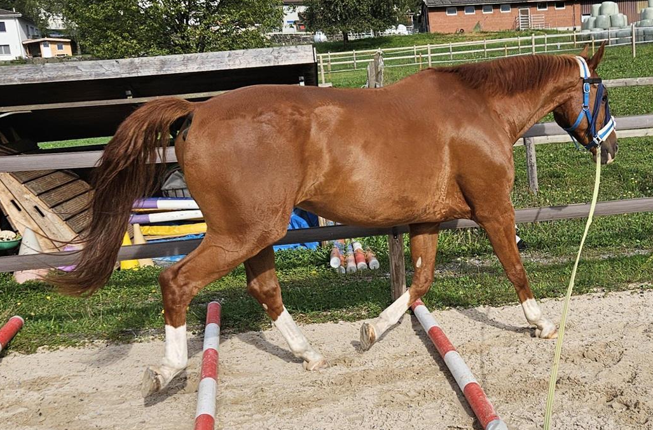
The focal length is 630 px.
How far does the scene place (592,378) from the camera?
3731 millimetres

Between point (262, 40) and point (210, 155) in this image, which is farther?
point (262, 40)

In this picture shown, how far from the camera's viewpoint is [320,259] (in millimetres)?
6833

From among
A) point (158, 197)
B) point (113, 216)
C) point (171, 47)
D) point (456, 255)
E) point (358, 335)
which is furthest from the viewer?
point (171, 47)

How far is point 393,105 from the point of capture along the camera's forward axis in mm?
3988

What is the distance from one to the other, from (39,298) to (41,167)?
1887mm

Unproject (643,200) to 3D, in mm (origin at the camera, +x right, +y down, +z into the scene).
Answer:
(2566, -119, 5015)

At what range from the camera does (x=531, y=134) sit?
5.14m

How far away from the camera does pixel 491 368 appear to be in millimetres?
3987

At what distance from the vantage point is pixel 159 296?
19.6 feet

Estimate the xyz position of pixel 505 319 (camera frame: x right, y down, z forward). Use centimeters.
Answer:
(139, 81, 481)

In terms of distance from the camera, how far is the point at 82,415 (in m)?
3.81

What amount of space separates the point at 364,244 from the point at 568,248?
7.20 ft

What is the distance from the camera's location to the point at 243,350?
15.2 ft

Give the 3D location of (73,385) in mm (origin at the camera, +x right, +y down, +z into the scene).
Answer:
(-1695, 1143, 4252)

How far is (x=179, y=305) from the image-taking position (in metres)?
3.74

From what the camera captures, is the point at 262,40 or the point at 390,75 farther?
the point at 262,40

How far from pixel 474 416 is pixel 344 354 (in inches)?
48.3

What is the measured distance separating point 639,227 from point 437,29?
57.4 meters

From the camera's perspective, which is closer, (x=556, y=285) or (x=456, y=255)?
(x=556, y=285)

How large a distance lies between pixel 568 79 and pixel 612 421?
90.8 inches

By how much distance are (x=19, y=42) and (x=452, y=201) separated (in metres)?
88.5

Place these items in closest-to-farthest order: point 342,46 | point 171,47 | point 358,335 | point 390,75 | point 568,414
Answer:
point 568,414, point 358,335, point 390,75, point 171,47, point 342,46
